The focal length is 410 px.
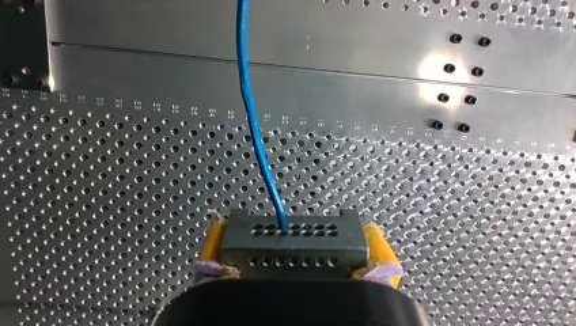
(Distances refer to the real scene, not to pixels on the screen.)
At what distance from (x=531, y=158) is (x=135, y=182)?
0.451m

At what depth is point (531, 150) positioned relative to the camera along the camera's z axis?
461 mm

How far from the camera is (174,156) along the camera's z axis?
0.460m

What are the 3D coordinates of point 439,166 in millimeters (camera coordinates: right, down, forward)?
(170, -9, 466)

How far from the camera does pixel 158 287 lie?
515mm

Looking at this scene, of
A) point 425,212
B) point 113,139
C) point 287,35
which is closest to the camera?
point 287,35

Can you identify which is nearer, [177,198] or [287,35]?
[287,35]

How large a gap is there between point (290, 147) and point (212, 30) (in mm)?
146

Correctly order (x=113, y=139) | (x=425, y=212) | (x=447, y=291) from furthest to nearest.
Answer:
(x=447, y=291)
(x=425, y=212)
(x=113, y=139)

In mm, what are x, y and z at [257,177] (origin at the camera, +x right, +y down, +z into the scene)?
(-37, 3, 469)

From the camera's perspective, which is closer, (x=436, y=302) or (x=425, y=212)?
(x=425, y=212)

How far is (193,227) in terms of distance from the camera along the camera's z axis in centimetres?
48.7

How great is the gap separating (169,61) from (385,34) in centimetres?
22.6

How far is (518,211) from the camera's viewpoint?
0.483 m

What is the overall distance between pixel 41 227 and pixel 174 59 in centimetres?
25.8

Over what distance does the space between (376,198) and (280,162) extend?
12.1 cm

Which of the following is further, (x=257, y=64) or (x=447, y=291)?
(x=447, y=291)

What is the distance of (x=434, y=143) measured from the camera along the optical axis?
18.00 inches

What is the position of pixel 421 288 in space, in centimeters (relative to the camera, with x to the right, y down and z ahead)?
(16.6, 14.4, 51.6)

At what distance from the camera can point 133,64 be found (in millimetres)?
429

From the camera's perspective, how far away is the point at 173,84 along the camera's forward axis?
1.431ft

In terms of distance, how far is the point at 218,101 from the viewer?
0.442 m

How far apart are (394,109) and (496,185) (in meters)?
0.153
